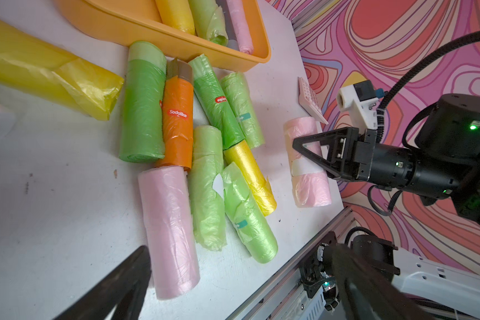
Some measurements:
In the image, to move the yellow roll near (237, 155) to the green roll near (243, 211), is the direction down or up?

down

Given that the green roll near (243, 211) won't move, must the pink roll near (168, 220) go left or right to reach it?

right

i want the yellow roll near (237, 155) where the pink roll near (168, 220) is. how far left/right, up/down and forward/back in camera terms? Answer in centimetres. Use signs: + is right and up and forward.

[-7.4, -6.4, -10.9]

